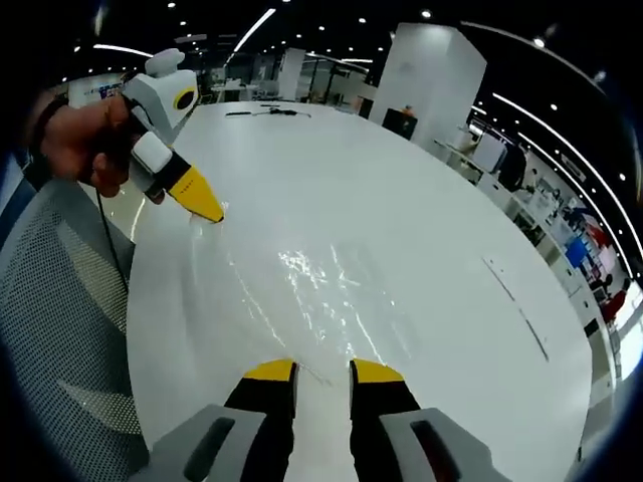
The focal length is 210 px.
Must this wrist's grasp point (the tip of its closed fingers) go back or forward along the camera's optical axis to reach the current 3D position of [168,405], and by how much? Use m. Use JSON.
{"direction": "back", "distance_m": 0.020}

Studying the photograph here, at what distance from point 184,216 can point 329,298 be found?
235 millimetres

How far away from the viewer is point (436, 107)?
1532 millimetres

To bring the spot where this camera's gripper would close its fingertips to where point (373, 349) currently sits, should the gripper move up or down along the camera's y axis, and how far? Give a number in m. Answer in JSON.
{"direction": "down", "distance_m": 0.039}

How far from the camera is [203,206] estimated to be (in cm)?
14.4

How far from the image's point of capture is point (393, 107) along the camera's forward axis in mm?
1827

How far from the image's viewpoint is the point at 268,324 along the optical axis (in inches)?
7.42

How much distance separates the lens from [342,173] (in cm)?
47.0

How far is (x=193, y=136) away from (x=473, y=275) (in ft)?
2.731

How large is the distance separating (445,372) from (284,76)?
5180 mm

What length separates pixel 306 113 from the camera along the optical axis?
1.024m

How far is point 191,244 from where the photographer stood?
0.231 meters

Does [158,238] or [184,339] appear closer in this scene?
[184,339]

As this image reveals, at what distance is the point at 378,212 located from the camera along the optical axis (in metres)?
0.376

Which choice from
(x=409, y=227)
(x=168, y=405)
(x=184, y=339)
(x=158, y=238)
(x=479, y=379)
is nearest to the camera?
(x=168, y=405)

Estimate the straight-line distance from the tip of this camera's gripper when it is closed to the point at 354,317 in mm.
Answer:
90

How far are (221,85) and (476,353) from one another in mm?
4897

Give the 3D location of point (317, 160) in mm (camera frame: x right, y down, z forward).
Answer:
(-10, -237, 500)

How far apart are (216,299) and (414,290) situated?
0.778 ft

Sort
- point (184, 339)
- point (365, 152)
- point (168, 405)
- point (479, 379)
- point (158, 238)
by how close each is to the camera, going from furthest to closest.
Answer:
point (365, 152) → point (158, 238) → point (479, 379) → point (184, 339) → point (168, 405)

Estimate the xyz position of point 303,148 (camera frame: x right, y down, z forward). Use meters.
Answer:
(-0.051, -0.301, 0.550)

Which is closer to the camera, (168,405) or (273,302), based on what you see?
(168,405)

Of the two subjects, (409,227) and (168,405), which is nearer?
(168,405)

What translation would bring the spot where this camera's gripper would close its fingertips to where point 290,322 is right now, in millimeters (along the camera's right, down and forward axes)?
(-41, 10, 68)

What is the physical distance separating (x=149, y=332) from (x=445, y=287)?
375 mm

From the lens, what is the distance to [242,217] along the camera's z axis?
0.286 metres

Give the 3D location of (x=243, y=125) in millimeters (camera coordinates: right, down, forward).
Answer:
(-295, -489, 660)
